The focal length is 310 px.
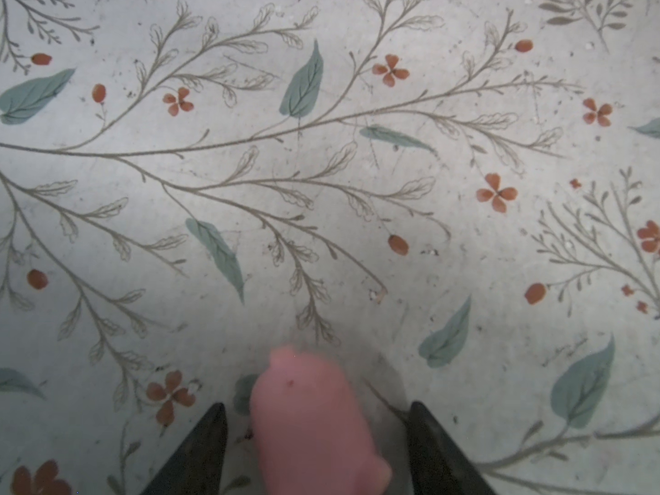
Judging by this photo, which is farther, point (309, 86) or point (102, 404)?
point (309, 86)

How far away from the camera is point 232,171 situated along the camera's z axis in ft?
0.38

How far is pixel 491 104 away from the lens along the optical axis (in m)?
0.13

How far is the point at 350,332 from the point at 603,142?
120 millimetres

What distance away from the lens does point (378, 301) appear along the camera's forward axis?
108 mm

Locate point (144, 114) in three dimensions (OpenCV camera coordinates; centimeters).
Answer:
(-7.4, -5.0, 11.9)

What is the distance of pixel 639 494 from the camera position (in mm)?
99

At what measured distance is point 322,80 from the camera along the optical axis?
0.12 m

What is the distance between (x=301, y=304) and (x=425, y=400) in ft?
0.16

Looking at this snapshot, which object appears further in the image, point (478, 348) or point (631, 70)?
point (631, 70)

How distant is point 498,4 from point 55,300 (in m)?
0.21

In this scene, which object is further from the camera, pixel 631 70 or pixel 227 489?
pixel 631 70

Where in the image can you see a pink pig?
(307, 445)

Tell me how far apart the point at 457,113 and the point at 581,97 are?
0.168 ft

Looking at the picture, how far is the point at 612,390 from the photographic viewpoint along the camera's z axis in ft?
0.34

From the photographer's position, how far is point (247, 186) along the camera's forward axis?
0.12 metres

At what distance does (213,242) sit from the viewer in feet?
0.36

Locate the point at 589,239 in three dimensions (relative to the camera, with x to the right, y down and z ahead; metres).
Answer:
(0.094, -0.003, 0.116)

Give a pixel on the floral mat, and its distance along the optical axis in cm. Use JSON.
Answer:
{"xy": [305, 185], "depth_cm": 11.6}
